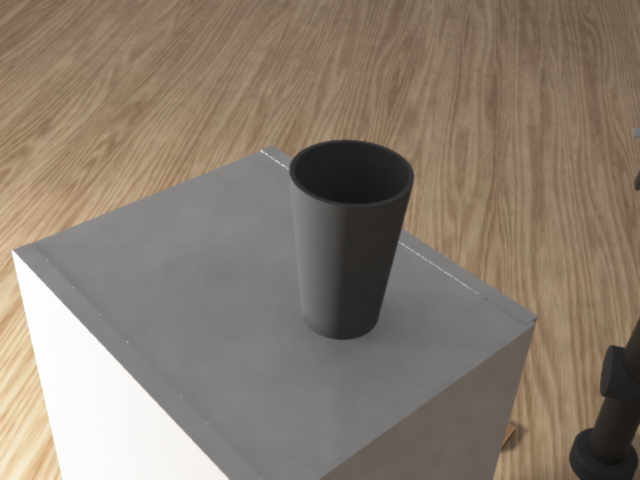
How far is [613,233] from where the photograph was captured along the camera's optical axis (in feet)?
5.332

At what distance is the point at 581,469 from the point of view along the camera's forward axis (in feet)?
3.739

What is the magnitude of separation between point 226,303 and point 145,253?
0.079 meters

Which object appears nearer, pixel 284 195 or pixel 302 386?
pixel 302 386

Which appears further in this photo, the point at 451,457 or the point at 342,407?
the point at 451,457

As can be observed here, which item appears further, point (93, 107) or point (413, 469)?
point (93, 107)

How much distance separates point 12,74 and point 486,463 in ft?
5.792

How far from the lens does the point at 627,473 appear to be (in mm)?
1123

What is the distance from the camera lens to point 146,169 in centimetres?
172.8

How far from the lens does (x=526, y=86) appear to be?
2.123 m

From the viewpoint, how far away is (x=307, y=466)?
449mm

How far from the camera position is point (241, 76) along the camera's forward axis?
6.860 feet

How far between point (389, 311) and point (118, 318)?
0.176m

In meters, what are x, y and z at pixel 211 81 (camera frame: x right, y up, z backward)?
(-0.269, 0.392, -2.061)

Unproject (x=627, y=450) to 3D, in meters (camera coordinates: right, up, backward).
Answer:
(0.414, -0.283, -1.121)

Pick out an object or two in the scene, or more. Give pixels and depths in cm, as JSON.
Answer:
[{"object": "cup", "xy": [346, 234], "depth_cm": 46.7}]

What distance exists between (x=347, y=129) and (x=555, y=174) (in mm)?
471

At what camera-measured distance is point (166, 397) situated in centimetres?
48.2
